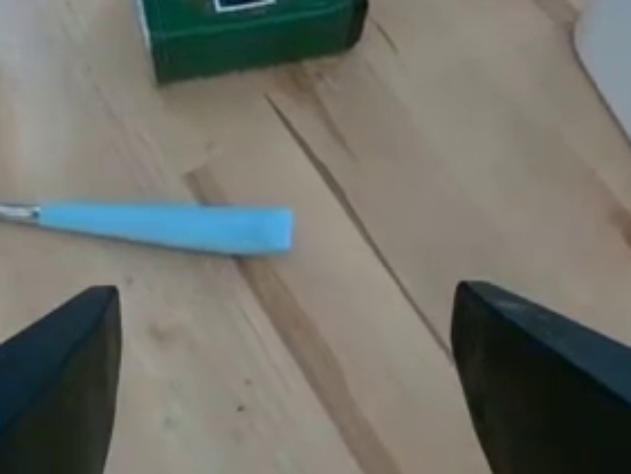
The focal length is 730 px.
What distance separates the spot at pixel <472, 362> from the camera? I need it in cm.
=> Approximately 11.7 cm
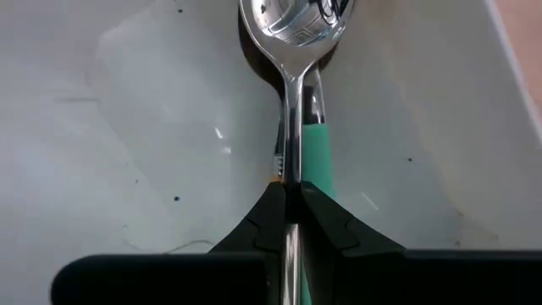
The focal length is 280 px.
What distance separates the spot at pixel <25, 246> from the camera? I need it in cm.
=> Approximately 13.7 cm
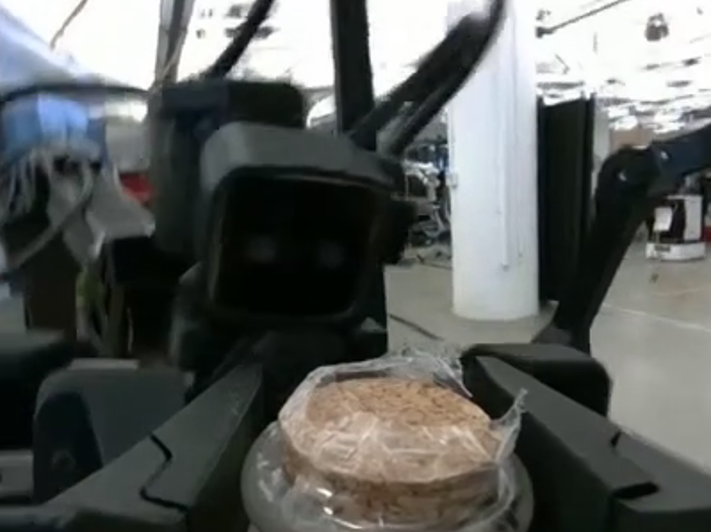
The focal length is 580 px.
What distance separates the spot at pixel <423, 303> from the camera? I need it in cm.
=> Approximately 469.2 cm
